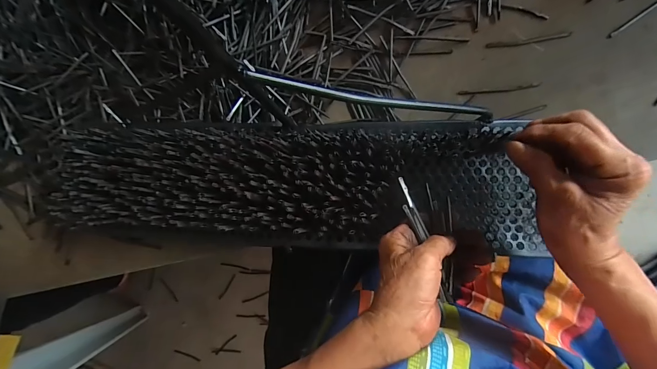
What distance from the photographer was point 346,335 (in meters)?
0.262

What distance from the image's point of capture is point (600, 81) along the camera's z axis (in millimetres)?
391

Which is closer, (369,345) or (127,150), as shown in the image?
(369,345)

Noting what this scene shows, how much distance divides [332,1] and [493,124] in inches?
10.48

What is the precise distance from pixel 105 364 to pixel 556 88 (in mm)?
1474

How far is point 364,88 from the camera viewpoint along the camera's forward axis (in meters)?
0.433

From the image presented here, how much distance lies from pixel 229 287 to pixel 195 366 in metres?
0.293

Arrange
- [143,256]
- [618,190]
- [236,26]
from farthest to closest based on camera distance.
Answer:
[143,256], [236,26], [618,190]

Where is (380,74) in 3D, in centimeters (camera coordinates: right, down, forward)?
(7.1, -15.2, 43.4)

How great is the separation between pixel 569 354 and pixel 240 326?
0.945 meters

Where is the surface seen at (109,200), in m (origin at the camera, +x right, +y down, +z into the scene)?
(-0.258, 0.018, 0.372)

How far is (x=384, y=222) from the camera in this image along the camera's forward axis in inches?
14.26

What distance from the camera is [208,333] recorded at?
1.061 meters

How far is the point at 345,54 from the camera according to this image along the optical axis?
444 mm

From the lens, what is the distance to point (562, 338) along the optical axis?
38.0 centimetres

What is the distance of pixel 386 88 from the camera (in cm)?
43.0

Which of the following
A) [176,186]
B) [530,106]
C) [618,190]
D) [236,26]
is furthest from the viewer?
[236,26]

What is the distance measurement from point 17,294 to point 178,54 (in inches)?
18.64

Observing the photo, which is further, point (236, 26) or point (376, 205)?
point (236, 26)

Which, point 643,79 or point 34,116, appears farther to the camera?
point 34,116

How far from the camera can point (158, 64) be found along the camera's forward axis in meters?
0.454

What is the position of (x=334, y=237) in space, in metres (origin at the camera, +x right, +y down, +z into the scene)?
(0.007, 0.061, 0.362)

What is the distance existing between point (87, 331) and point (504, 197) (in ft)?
3.394
